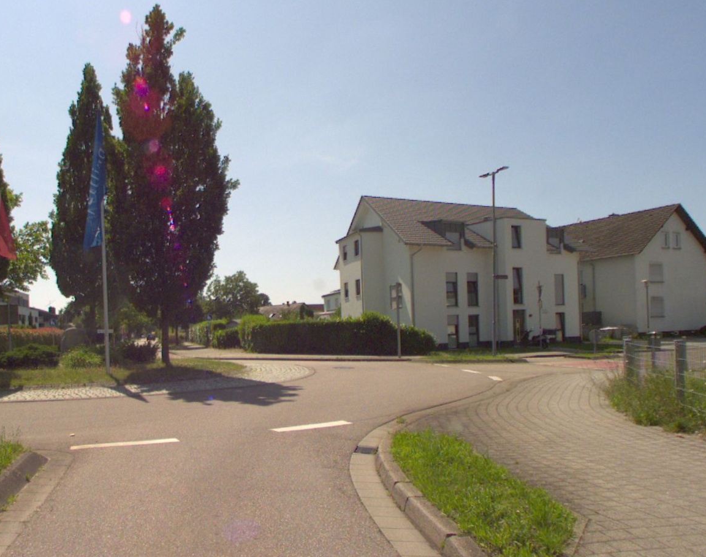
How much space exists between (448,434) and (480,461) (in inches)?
64.0

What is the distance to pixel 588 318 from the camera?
55.3 meters

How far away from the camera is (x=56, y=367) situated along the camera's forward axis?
17.4m

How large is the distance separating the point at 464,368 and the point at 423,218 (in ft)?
76.4

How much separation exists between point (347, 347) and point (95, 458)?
93.8 feet

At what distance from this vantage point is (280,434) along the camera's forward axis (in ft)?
28.7

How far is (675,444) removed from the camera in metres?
7.85

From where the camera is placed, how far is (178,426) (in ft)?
29.4

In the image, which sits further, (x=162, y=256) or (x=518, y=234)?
(x=518, y=234)

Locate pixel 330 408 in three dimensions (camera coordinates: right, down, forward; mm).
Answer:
(-495, 2455, 11454)

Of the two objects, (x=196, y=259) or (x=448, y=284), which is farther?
(x=448, y=284)

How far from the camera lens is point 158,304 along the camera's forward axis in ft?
62.4

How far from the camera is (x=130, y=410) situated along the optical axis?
34.7 feet

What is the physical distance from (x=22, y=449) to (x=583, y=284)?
48413 mm

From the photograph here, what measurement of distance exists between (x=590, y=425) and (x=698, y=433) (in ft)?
3.82

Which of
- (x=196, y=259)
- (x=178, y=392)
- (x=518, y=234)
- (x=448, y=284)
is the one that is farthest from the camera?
(x=518, y=234)

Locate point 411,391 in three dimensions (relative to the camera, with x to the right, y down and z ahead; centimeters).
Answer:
(123, 262, 1453)

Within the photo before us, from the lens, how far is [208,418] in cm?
989

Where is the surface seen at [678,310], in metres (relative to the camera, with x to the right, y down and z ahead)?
(25.51, 2.99, 57.84)

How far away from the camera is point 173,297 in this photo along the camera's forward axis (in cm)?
1772

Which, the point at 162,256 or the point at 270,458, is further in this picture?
the point at 162,256

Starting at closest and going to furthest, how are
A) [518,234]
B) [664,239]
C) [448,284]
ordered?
[448,284], [518,234], [664,239]

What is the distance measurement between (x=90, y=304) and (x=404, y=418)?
59.5 ft
